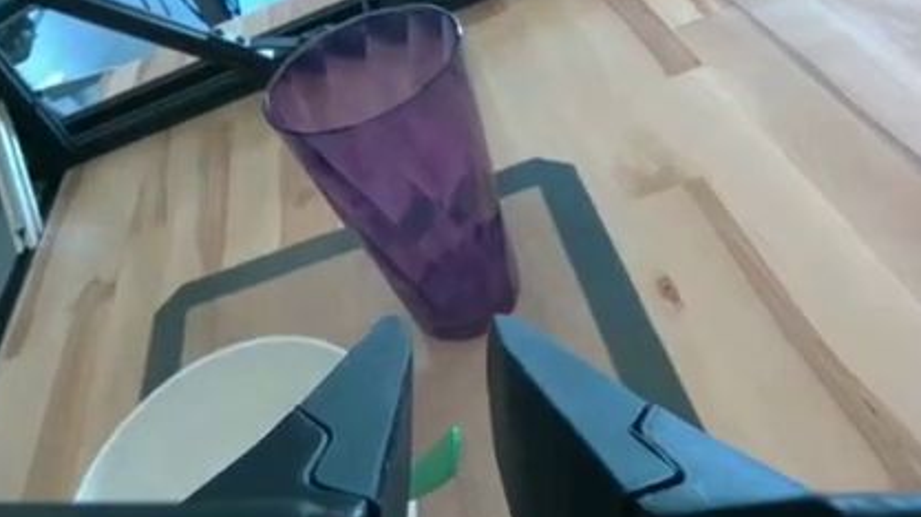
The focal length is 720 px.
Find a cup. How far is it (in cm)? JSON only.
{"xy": [398, 171], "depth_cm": 29.1}
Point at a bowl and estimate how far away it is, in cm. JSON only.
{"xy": [233, 425], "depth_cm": 33.9}
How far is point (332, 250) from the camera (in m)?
0.472
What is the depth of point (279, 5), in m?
0.764
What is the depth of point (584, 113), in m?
0.477
